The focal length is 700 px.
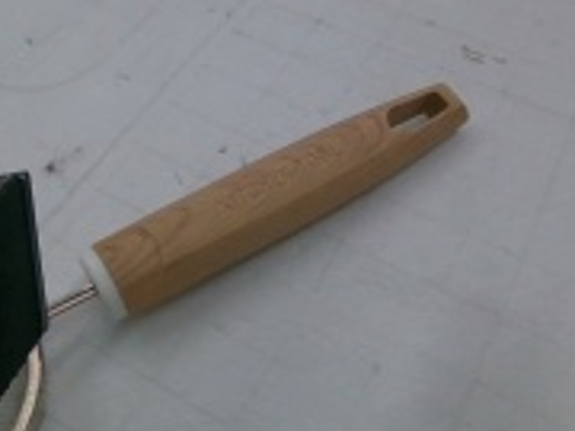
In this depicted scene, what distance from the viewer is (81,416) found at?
170 millimetres

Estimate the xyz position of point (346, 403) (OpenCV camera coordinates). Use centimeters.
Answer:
(1.4, 4.6, 17.3)

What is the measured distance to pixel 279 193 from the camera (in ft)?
0.61

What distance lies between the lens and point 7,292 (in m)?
0.09

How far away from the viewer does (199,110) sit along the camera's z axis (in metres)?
0.23

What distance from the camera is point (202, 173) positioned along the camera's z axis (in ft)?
0.69

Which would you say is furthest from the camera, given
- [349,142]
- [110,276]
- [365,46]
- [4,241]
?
[365,46]

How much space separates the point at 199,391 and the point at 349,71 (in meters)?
0.12

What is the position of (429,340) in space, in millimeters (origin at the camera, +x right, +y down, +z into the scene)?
(37, 32, 182)

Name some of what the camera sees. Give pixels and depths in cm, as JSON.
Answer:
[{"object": "handle", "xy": [276, 196], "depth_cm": 18.6}]

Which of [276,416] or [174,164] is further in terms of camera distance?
[174,164]

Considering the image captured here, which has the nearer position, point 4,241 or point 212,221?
point 4,241

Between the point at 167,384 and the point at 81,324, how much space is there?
0.095 ft

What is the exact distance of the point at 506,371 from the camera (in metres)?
0.18

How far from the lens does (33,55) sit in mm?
237

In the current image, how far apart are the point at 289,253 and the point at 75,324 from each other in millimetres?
60

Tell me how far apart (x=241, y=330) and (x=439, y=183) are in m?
0.08

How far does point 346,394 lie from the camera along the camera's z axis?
6.87 inches
